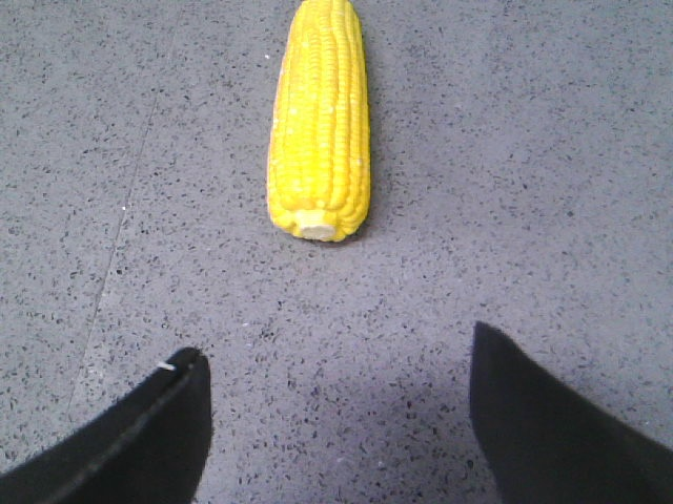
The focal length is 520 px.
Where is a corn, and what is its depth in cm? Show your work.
Pixel: (318, 121)
Endpoints: (272, 121), (369, 121)
Size in the image = 369 - 272 = 97 px
Physical size: about 5.0 cm
Depth = focal length * physical size / size in the image = 520 * 5.0 / 97 = 26.8 cm
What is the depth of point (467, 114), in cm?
31.1
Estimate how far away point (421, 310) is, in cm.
25.2
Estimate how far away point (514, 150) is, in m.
0.298
